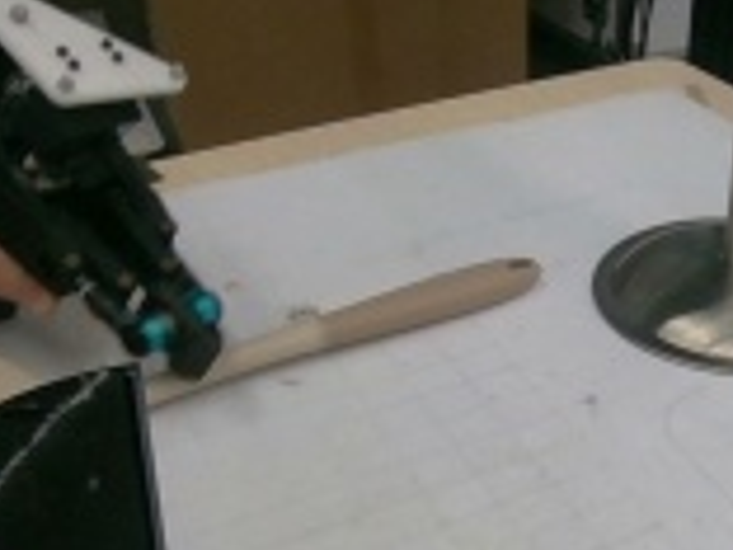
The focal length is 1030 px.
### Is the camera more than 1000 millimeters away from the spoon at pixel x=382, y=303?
No.

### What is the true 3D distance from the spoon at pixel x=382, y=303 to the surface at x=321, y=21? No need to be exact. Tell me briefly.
1640 millimeters

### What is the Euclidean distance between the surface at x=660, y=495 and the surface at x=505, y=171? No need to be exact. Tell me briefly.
Approximately 306 millimeters.

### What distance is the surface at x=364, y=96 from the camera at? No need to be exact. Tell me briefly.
Around 2145 millimeters.

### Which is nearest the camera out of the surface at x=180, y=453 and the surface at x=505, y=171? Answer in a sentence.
The surface at x=180, y=453 is closer to the camera.

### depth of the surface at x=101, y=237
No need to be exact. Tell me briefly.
About 464 millimeters.

